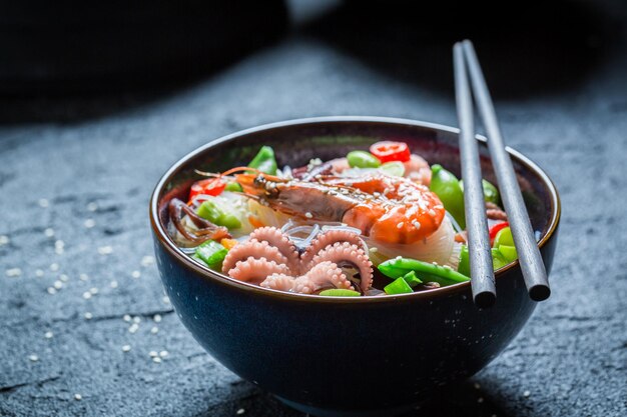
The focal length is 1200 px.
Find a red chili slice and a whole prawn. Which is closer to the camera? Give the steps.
Red chili slice: pixel (391, 151), depth ≈ 52.5 cm
Whole prawn: pixel (354, 202), depth ≈ 47.1 cm
Depths: 47.1 < 52.5
Closer to the camera: whole prawn
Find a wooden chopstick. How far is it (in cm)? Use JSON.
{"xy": [473, 190], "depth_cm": 44.8}
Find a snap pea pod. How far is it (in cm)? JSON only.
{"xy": [422, 271], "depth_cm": 44.2}
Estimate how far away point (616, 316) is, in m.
0.561
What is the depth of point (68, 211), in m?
0.684
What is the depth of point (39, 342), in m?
0.547
